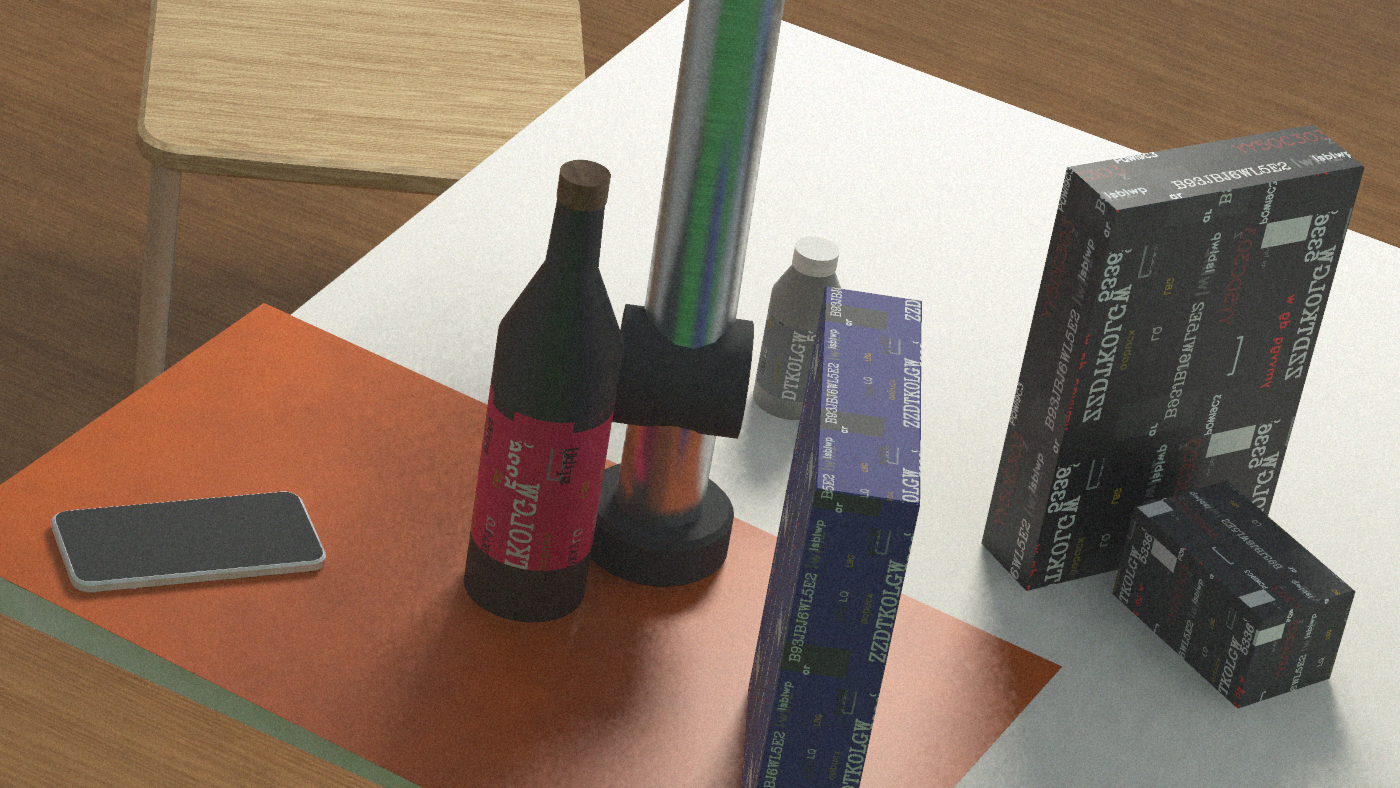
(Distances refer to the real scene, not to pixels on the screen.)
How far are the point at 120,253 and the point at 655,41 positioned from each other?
1477mm

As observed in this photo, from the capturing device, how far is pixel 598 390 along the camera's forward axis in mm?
2312

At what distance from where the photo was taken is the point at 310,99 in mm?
3806

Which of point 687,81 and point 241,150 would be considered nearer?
point 687,81

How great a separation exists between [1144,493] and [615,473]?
0.34m

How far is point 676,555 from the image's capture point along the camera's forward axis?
2.43 meters

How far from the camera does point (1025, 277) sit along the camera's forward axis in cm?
282.6

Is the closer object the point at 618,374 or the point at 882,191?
the point at 618,374

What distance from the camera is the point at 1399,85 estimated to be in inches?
203.66

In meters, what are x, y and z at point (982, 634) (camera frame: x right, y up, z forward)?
(0.178, -0.152, 2.454)

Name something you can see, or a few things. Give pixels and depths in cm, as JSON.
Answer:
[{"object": "phone", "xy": [187, 541], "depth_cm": 240.1}, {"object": "bottle", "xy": [548, 420], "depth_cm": 231.3}]

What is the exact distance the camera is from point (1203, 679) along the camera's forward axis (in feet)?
8.03

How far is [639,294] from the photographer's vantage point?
2.73 metres

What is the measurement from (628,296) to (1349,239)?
0.58 meters

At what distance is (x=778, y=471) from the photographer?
257.3 centimetres

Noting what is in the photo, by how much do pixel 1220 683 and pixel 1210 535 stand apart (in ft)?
0.31

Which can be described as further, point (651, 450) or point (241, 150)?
point (241, 150)

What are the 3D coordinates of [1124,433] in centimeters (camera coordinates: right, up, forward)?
(26.9, -2.5, 246.1)
